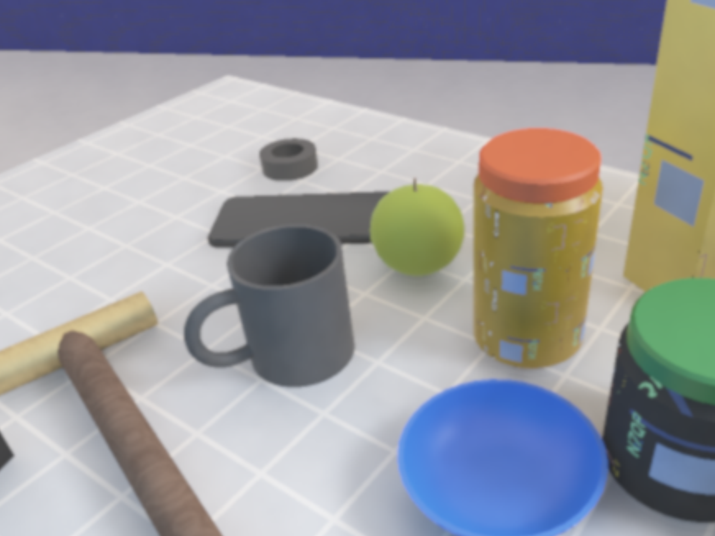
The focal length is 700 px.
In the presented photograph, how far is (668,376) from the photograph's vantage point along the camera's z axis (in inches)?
11.73

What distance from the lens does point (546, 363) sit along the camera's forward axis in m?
0.428

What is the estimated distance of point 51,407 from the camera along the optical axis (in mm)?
456

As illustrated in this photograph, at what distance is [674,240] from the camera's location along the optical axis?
1.466 feet

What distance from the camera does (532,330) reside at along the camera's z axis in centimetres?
41.3

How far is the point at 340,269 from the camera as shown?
42.4 centimetres

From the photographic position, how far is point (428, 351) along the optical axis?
0.462 meters

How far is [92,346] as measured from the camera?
466 mm

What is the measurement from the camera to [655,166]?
443mm
